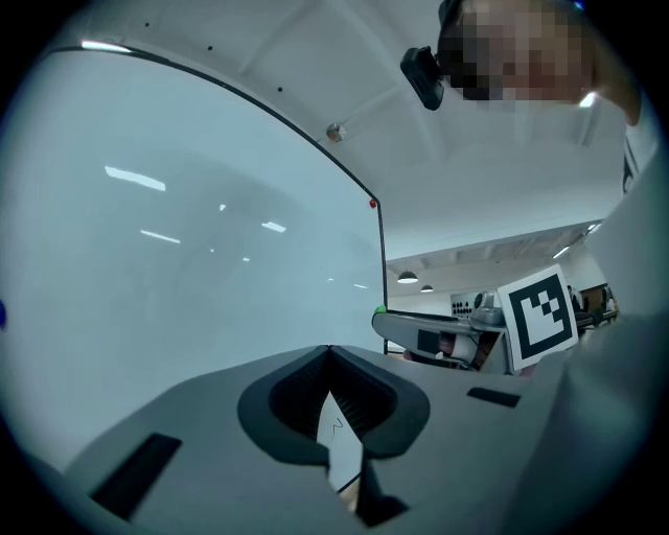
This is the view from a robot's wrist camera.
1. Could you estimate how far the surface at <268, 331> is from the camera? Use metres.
0.186 m
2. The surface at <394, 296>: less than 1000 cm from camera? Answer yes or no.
yes
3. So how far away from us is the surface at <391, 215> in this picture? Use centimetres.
257.1 cm
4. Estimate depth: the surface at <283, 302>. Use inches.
8.3 in
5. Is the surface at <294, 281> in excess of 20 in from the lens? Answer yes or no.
no
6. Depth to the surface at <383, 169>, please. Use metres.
2.363 m
